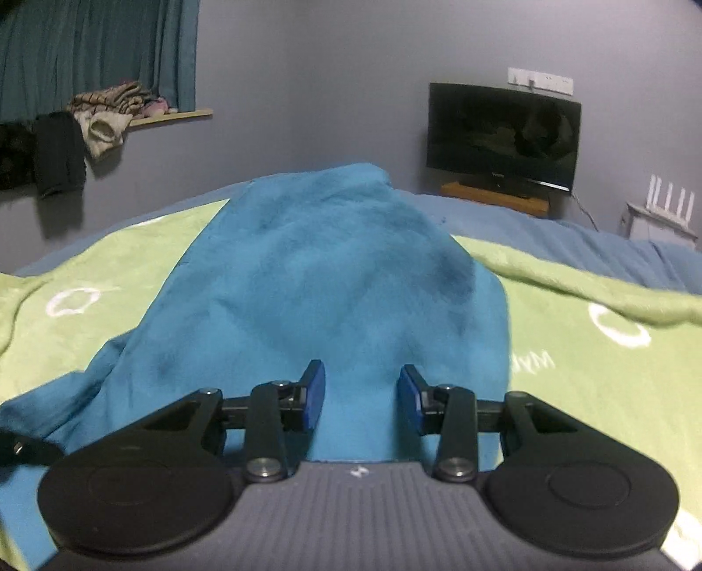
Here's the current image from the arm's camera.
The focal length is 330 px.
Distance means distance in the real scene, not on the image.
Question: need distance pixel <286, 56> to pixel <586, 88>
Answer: In the real scene, pixel <286, 56> and pixel <586, 88> are separated by 2.11 m, point to point.

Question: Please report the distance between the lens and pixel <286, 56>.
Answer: From where the picture was taken, pixel <286, 56> is about 2.00 m away.

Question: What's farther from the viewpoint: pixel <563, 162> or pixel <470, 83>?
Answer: Between pixel <563, 162> and pixel <470, 83>, the more distant from the lens is pixel <470, 83>.

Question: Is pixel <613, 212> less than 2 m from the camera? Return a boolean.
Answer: True

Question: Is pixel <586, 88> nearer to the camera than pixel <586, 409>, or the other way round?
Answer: For pixel <586, 409> versus pixel <586, 88>, closer to the camera is pixel <586, 409>.

